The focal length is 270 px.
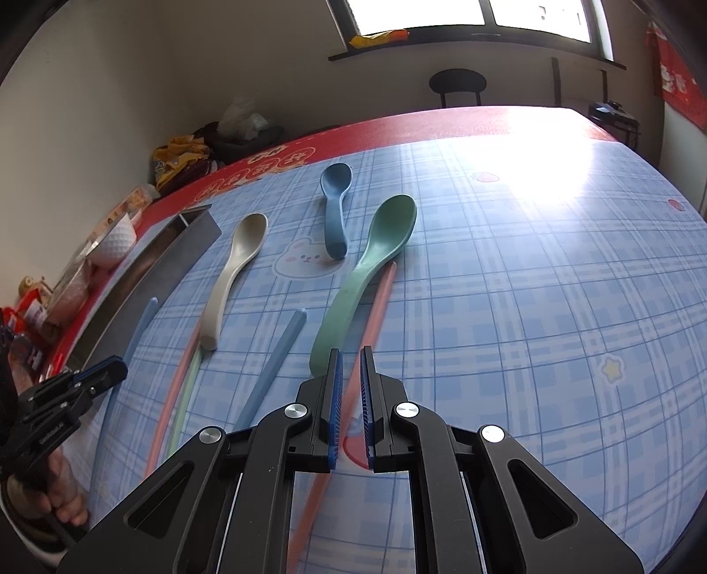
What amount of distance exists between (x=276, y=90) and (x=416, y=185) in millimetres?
1188

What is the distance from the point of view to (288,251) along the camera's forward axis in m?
0.235

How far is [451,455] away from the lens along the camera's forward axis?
57 mm

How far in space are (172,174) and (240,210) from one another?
705 millimetres

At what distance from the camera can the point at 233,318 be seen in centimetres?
20.0

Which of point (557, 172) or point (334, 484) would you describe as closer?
point (334, 484)

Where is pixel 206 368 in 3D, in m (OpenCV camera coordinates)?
(-0.103, 0.054, 0.174)

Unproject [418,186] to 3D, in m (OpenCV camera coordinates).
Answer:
(0.068, -0.105, 0.247)

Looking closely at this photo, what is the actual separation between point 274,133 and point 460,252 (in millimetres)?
1140

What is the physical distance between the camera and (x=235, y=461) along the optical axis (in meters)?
0.064

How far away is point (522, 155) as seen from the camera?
0.799 feet

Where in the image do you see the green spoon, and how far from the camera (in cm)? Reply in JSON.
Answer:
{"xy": [371, 265], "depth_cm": 16.9}

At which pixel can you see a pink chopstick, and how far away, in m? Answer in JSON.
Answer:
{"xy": [376, 309], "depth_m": 0.160}

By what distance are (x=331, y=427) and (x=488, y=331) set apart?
100mm

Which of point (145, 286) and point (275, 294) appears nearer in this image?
point (275, 294)

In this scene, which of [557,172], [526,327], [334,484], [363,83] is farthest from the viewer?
[363,83]

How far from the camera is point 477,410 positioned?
108mm

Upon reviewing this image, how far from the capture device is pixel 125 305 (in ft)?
0.682

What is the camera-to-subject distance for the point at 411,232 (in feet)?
0.602
